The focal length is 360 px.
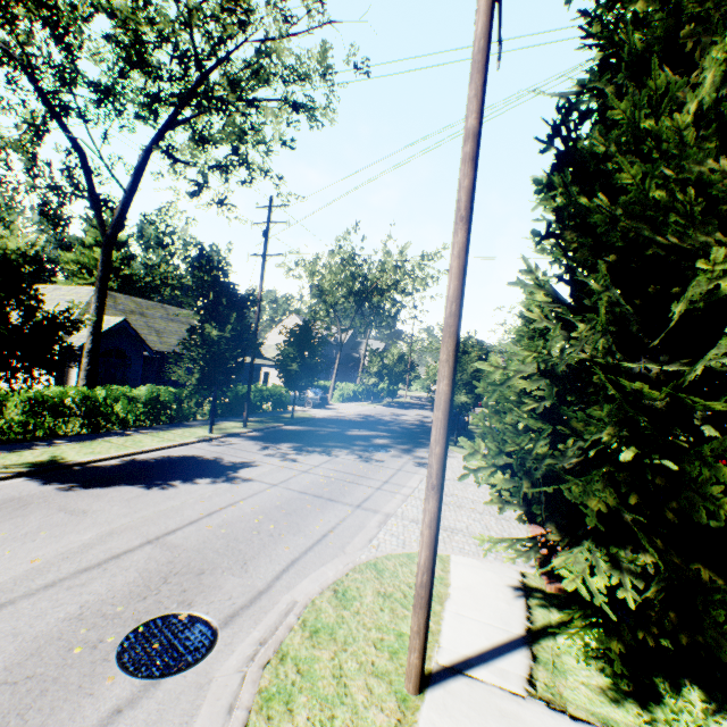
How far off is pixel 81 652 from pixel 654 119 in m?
9.54

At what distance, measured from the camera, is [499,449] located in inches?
198

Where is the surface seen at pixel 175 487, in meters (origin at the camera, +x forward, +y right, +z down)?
(9.80, -5.07, 3.35)

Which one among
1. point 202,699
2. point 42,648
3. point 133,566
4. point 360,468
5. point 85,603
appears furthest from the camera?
point 360,468

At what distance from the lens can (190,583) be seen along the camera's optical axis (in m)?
5.86

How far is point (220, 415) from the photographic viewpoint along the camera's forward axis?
72.6 ft

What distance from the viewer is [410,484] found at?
12.4m

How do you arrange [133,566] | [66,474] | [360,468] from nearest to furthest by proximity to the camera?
[133,566] < [66,474] < [360,468]

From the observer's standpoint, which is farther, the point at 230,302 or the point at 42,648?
the point at 230,302

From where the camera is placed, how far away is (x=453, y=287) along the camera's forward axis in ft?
13.9

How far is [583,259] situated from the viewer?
511 cm

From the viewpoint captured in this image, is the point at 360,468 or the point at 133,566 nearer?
the point at 133,566

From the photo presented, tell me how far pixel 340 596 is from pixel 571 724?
3.21 m

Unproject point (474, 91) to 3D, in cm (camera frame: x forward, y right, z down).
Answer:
(428, 130, -320)

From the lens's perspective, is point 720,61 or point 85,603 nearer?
point 720,61

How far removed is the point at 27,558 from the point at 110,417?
996 cm

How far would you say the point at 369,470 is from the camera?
44.4ft

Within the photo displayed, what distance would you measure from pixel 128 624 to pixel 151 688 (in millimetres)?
1209

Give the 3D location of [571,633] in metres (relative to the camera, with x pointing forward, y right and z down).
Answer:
(3.98, 2.28, 2.95)

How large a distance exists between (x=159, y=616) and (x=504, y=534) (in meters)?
7.58

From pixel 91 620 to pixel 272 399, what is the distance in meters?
22.4

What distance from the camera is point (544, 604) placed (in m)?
6.18

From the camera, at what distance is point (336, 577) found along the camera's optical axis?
6285 millimetres
